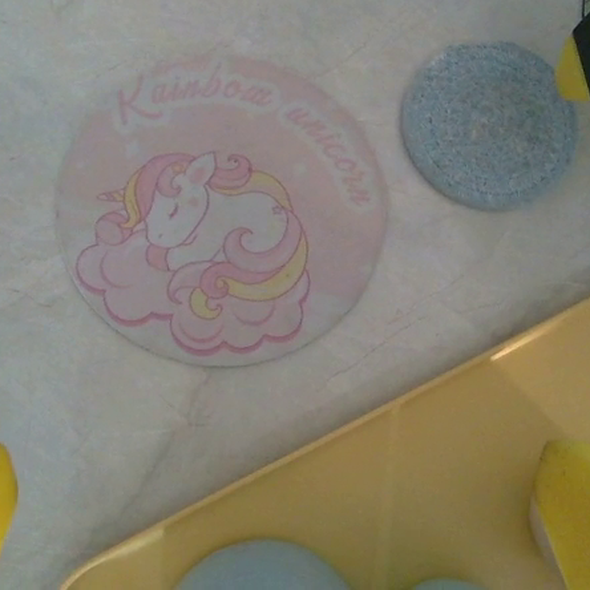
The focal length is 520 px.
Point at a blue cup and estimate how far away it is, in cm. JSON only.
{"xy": [253, 568], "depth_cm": 22.6}
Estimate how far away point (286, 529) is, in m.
0.26
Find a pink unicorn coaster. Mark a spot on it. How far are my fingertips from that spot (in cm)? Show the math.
Where the fingertips would meet: pixel (274, 470), depth ≈ 9.3 cm
Pink unicorn coaster: pixel (221, 211), depth ≈ 29.1 cm
Ahead = object depth - fingertip depth = 29.1 - 9.3 = 19.8 cm
Right of the fingertips ≈ -2.8 cm
Down from the fingertips ≈ -6.9 cm
Distance = sqrt(ahead^2 + right^2 + down^2) = sqrt(19.8^2 + (-2.8)^2 + (-6.9)^2) = 21.2 cm
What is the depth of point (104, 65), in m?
0.30
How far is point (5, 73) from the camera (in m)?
0.30
